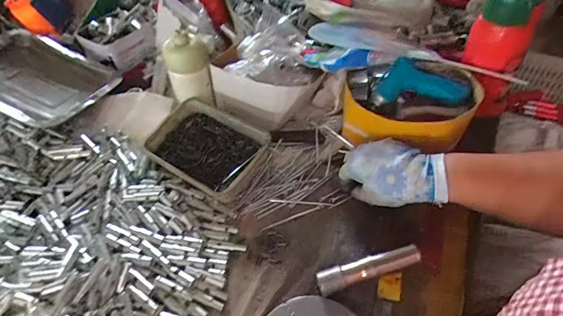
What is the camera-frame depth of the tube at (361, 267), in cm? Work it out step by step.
Edge pixels: (317, 286), (418, 248)
Actual span parallel to the image plane ~ 12.7 cm
Apparent span = sqrt((418 - 317)**2 + (286 - 248)**2) = 108 px
Focal length ~ 360 px
Depth = focal length * actual span / apparent span = 360 * 12.7 / 108 = 42.3 cm
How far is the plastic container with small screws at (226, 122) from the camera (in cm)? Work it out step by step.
Edge pixels: (163, 121), (253, 173)
Actual span parallel to the image plane ~ 16.0 cm
Apparent span = sqrt((253 - 163)**2 + (173 - 121)**2) = 104 px
Depth = focal length * actual span / apparent span = 360 * 16.0 / 104 = 55.4 cm
